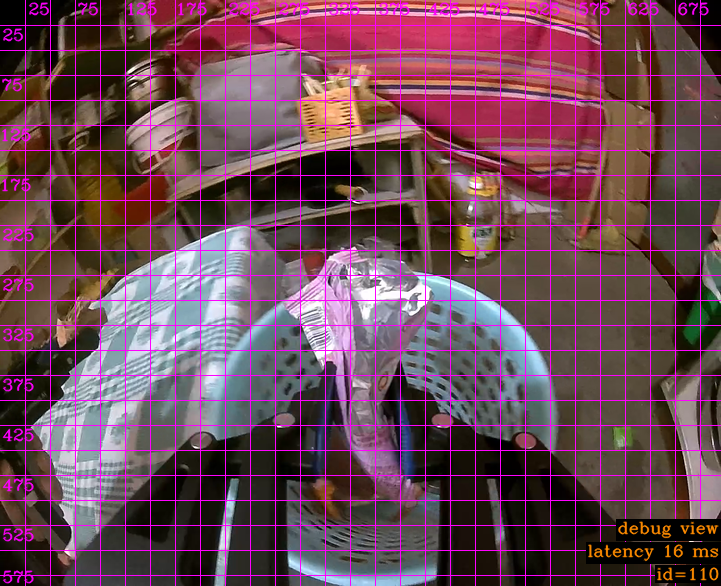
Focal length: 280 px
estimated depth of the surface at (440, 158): 99.4 cm.
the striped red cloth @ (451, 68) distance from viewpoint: 68.3 cm.
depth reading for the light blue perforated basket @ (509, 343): 19.1 cm.
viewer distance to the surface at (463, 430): 7.1 cm.
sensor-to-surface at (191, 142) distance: 79.8 cm.
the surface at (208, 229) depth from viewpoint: 84.2 cm.
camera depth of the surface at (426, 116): 82.4 cm.
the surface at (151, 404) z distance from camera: 21.5 cm.
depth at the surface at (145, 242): 66.3 cm.
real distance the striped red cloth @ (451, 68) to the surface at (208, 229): 102.3 cm.
